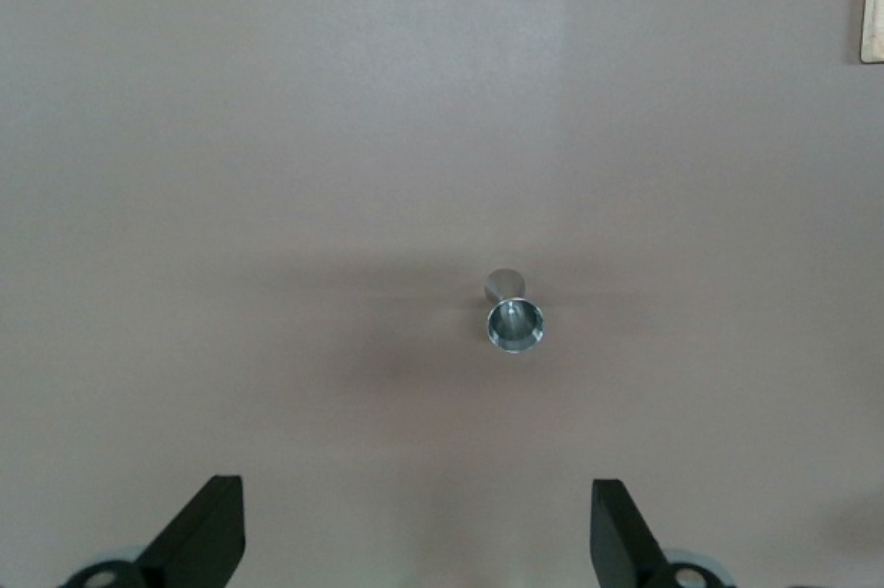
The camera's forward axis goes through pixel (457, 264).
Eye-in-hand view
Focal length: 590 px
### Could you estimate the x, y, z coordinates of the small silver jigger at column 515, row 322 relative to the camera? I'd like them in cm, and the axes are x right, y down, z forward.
(5.1, 5.2, 52.3)

